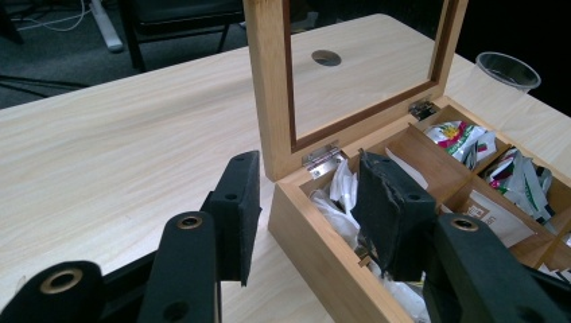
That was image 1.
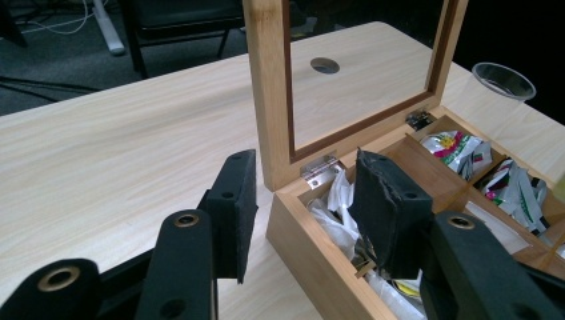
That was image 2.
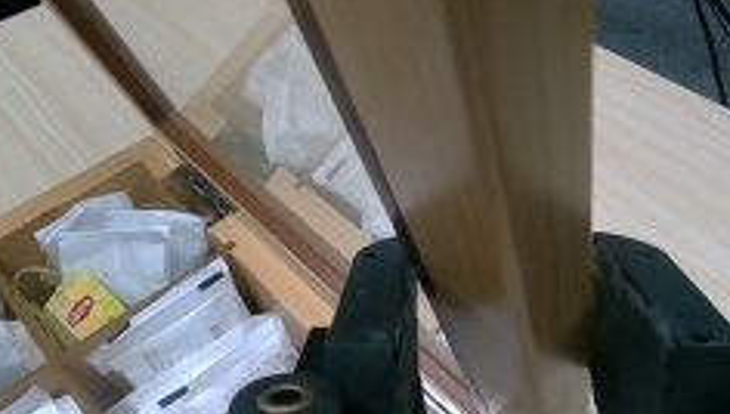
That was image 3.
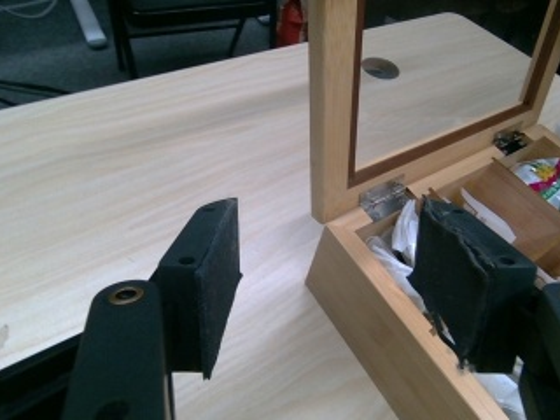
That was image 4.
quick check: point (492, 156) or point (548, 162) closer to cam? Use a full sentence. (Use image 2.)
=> When point (492, 156) and point (548, 162) are compared by distance to the camera, the closer is point (492, 156).
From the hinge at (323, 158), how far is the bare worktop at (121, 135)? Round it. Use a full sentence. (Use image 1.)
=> The distance of the hinge at (323, 158) from the bare worktop at (121, 135) is about 23 cm.
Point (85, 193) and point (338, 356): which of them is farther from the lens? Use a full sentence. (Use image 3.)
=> Between point (338, 356) and point (85, 193), the one that lies farther from the camera is point (85, 193).
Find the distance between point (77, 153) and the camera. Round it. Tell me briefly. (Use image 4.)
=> The camera is separated from point (77, 153) by 33 cm.
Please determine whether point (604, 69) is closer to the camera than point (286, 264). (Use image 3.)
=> No
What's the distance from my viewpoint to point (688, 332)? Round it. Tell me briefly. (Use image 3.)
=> Measured from the camera, point (688, 332) is 7 cm away.
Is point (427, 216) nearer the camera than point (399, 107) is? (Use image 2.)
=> Yes
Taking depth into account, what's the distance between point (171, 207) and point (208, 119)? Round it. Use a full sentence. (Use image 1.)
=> Point (208, 119) lies at a distance from point (171, 207) of about 13 cm.
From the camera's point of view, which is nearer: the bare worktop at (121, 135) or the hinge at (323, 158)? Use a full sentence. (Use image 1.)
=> Of the two, the bare worktop at (121, 135) and the hinge at (323, 158), the one nearest the camera is the hinge.
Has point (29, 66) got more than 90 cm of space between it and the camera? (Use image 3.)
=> No
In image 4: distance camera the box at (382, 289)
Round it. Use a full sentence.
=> The estimated depth of the box at (382, 289) from the camera is 20 cm.
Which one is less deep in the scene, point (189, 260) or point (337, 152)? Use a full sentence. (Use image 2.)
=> Comparing how far point (189, 260) and point (337, 152) are from the camera, the nearer is point (189, 260).
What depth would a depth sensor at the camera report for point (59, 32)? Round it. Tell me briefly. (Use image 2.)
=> The z-distance from the camera to point (59, 32) is 153 cm.
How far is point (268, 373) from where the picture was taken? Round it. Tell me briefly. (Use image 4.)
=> The depth at point (268, 373) is 24 cm.
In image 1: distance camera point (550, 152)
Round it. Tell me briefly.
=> From the lens, point (550, 152) is about 39 cm away.
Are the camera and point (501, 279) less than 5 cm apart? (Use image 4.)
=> No
